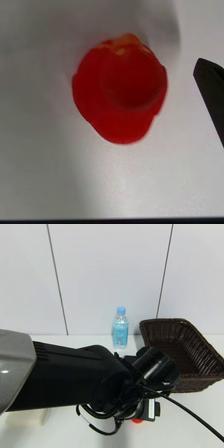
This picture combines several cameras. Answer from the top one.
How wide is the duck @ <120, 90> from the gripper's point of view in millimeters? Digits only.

42

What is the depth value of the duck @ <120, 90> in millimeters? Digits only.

101

